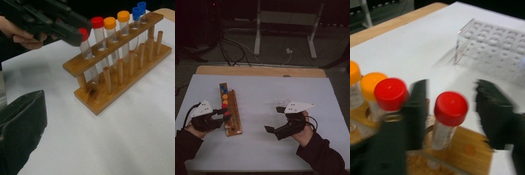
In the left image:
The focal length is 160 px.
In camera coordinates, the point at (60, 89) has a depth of 13.8in.
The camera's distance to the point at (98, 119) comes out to 10.9in.
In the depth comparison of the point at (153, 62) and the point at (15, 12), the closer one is the point at (15, 12).
